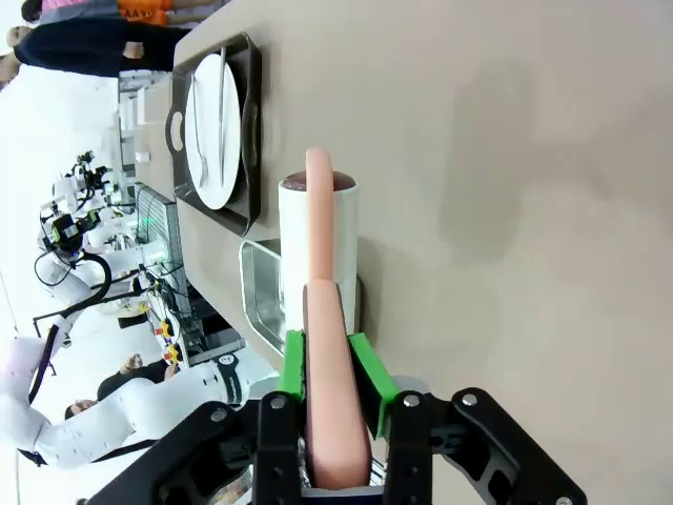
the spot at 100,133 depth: 335 cm
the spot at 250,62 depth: 43 cm
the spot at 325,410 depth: 12 cm
